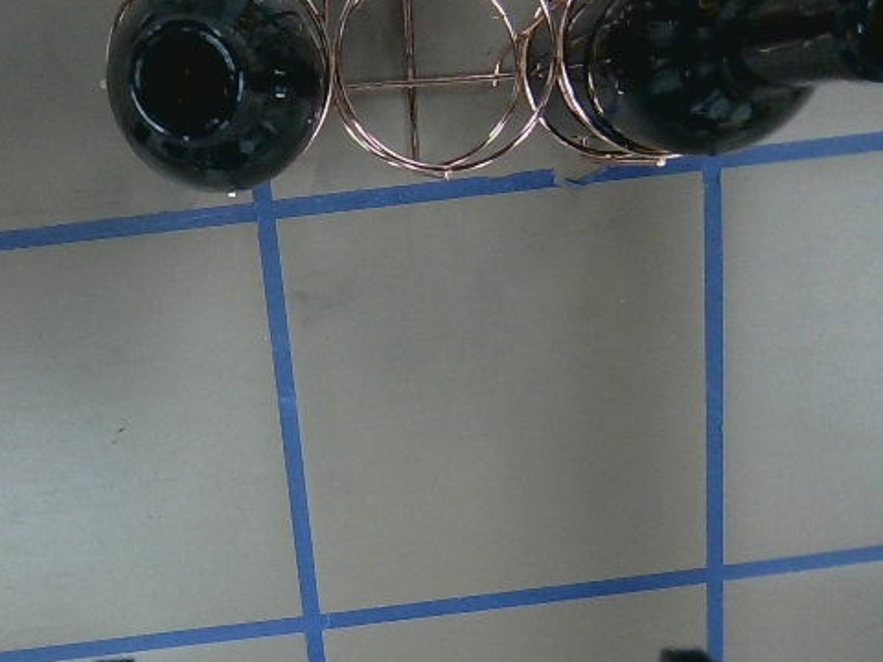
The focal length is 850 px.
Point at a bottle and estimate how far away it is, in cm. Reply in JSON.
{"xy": [217, 72], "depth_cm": 18.8}
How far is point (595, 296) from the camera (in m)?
0.461
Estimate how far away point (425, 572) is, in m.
0.492
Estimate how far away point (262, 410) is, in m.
0.468
